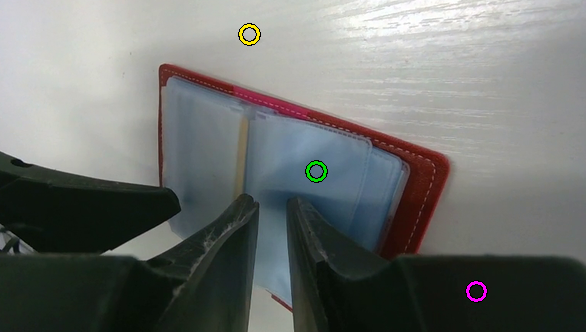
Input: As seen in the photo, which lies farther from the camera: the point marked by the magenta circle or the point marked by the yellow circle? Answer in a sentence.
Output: Measured from the camera, the farther of the point marked by the magenta circle and the point marked by the yellow circle is the point marked by the yellow circle.
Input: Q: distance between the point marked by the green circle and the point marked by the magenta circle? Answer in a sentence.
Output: Between the point marked by the green circle and the point marked by the magenta circle, the distance is 11 centimeters.
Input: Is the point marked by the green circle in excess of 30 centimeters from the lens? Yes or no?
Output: no
